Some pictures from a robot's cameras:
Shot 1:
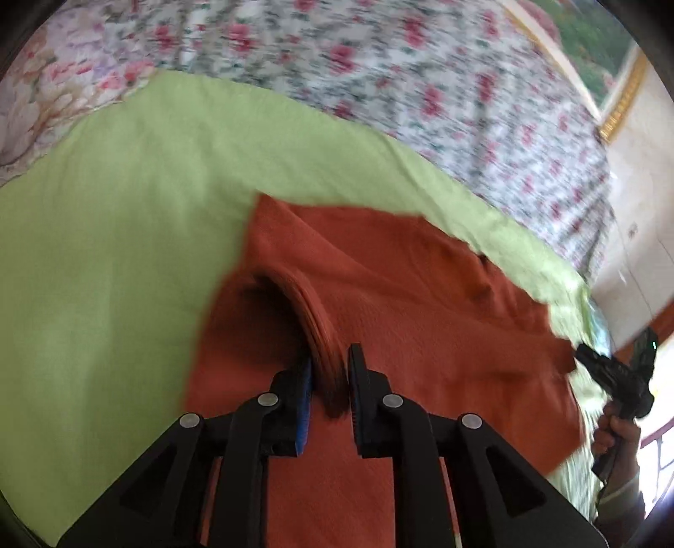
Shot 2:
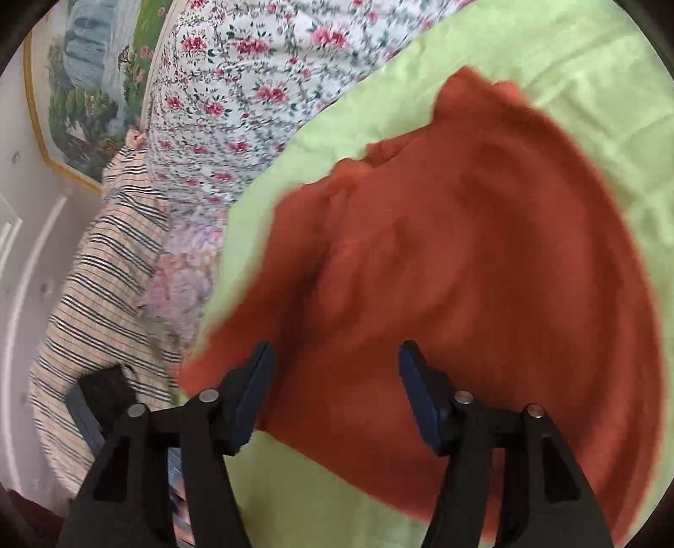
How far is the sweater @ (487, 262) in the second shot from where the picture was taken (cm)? That's 12.4 cm.
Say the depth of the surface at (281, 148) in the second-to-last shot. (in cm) About 25.4 cm from the camera.
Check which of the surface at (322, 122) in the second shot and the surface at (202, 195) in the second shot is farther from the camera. The surface at (202, 195) in the second shot is the farther one.
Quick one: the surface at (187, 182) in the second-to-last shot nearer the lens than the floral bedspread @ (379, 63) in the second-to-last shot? Yes
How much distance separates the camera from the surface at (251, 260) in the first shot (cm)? Approximately 17.0 cm.
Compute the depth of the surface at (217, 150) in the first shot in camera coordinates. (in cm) I'd say 21.3 cm.
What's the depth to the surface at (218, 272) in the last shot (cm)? It's roughly 65.7 cm from the lens.
